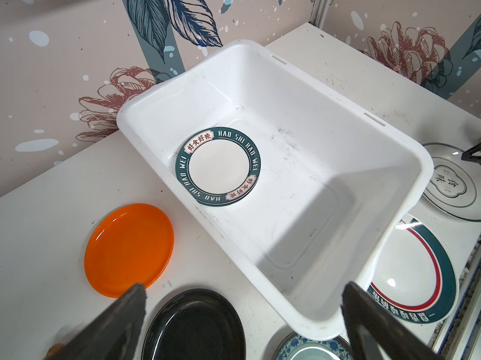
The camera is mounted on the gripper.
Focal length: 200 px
<question>Distance, the black plate seen at (195,329) to the white plastic bin seen at (345,174)? Round it. Say it as you would aloud.</question>
<answer>Thirty-nine centimetres.</answer>
<question>Does a 20 centimetres opening suffice to grasp the orange plate seen at (129,248) across its width? Yes or no?</question>
<answer>Yes.</answer>
<question>What distance separates the orange plate seen at (129,248) from the top white plate seen at (462,189)? Round it. Say it as you would aloud.</question>
<answer>Seventy centimetres.</answer>
<question>width of the white plastic bin? Round it. Say it as you would aloud.</question>
<answer>Forty-two centimetres.</answer>
<question>Range to the white plastic bin? Round it. Say it as you would aloud.</question>
<answer>Forty-three centimetres.</answer>
<question>Could you check which is nearer to the camera, the top white plate seen at (462,189) or the black plate seen at (195,329)?</question>
<answer>The black plate.</answer>
